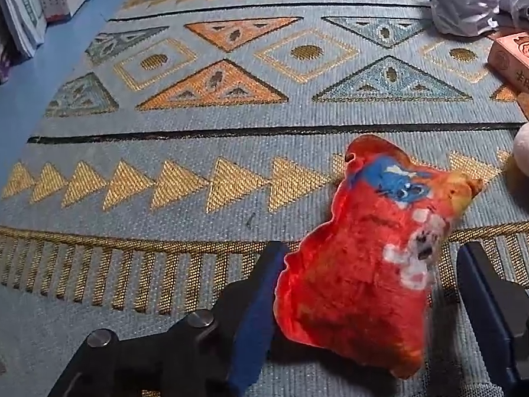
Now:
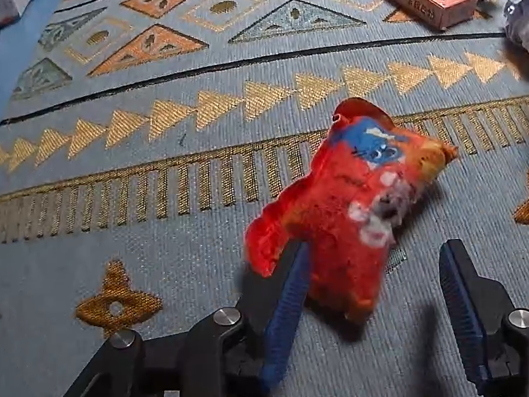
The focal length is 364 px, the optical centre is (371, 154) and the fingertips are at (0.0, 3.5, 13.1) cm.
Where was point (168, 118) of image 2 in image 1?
[233, 186]
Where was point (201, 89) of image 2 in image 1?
[277, 156]
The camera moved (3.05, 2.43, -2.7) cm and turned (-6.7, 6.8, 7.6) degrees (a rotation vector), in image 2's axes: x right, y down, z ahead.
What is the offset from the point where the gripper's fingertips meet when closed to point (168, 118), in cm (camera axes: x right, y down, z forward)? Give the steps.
In image 1: (233, 186)
Lens distortion: too large to triangulate
Depth ≈ 16.6 cm
Right of the camera ≈ -10.4 cm
Down from the camera ≈ -1.9 cm
From the fingertips = (right, down, depth) - fingertips = (-10.4, -1.9, 16.6) - (0.0, 3.5, 13.1) = (-10.4, -5.4, 3.5) cm
Between the fingers? no
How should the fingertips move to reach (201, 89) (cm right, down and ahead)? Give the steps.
In image 1: (277, 156)
Lens distortion: too large to triangulate
Depth ≈ 17.8 cm
Right of the camera ≈ -9.1 cm
Down from the camera ≈ -3.5 cm
From the fingertips = (right, down, depth) - fingertips = (-9.1, -3.5, 17.8) - (0.0, 3.5, 13.1) = (-9.1, -7.0, 4.7) cm
Between the fingers? no
